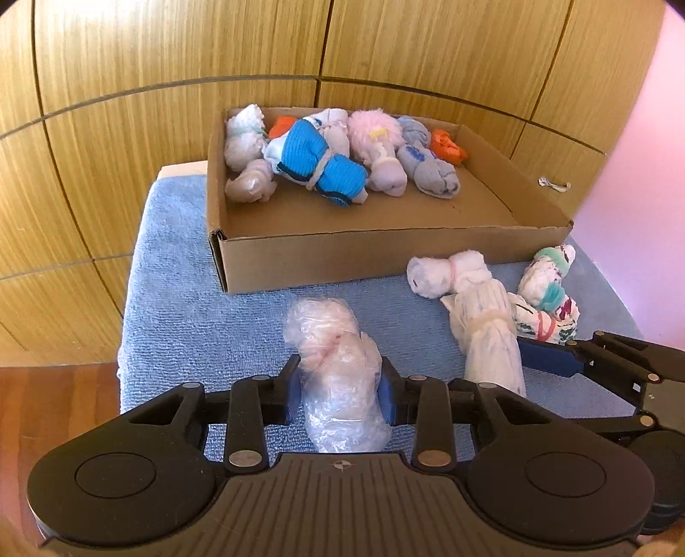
[INFO] the blue towel @ <192, 309> depth from viewpoint: 178 millimeters.
[INFO] the cardboard box @ <342, 253> distance from lens: 187 millimeters.
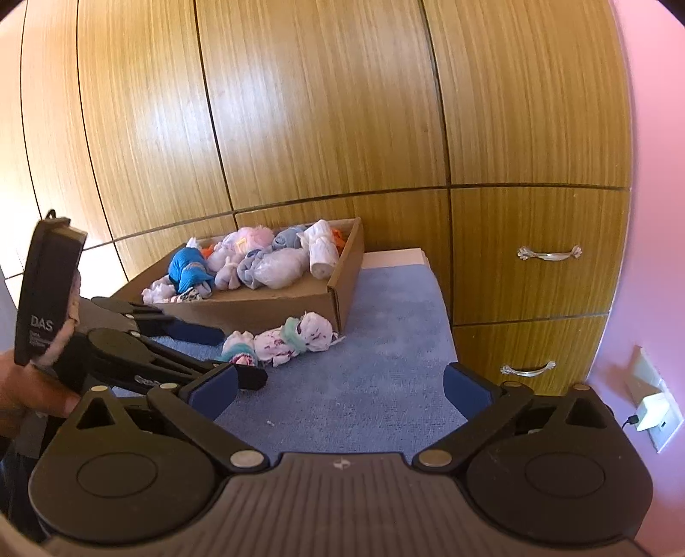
[INFO] the spot at pixel <523, 160> depth from viewpoint: 358 millimeters.
[INFO] the wooden cabinet @ <321, 107> distance from lens: 374 millimeters.
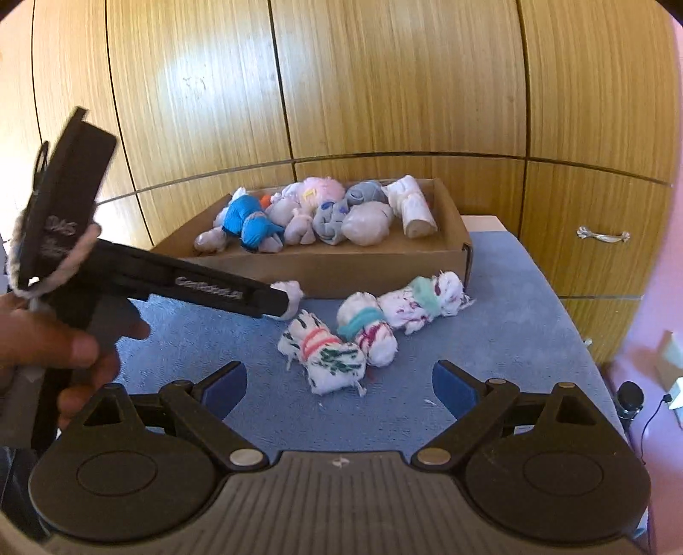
[INFO] the spot at pixel <457, 437> depth from viewpoint: 62 millimeters.
[INFO] the metal drawer handle @ <602, 235> distance from lens: 365 millimeters.
